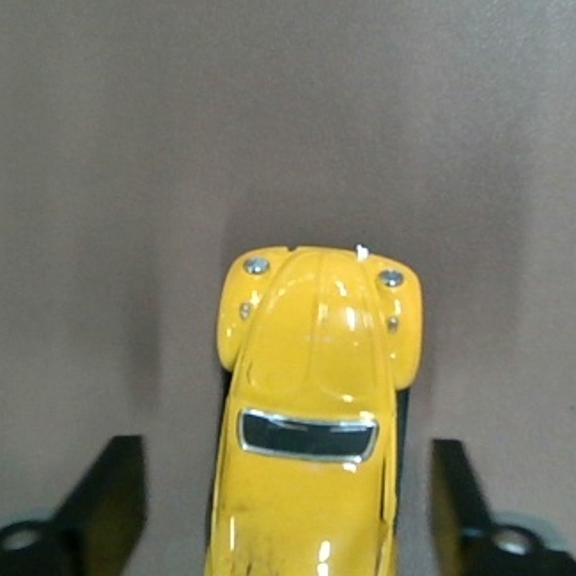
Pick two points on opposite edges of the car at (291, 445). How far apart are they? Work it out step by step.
True span ≈ 4.0 cm
Edges: (219, 441), (400, 452)
Span in pixels = √((400 − 219)² + (452 − 441)²) = 181 px
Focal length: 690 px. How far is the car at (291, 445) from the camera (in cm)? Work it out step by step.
Distance from the camera = focal length × true span ÷ span in pixels = 690 × 4.0 ÷ 181 = 15.2 cm
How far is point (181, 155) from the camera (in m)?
0.17
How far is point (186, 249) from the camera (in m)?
0.18
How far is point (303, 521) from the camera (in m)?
0.14
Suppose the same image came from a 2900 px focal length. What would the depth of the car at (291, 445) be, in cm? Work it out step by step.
Distance from the camera = focal length × true span ÷ span in pixels = 2900 × 4.0 ÷ 181 = 64.1 cm
